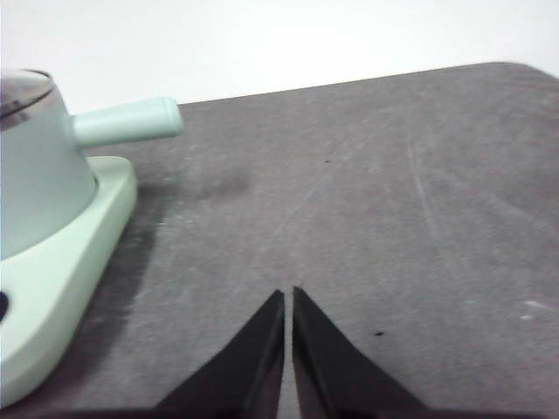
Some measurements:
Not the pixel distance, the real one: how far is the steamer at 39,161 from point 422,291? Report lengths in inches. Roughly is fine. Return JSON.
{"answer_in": 11}
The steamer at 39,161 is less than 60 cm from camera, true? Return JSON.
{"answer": true}
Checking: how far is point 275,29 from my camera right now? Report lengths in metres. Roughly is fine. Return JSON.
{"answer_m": 0.65}
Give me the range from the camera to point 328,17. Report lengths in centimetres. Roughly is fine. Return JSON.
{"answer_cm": 64}
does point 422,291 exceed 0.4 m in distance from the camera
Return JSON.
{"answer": false}
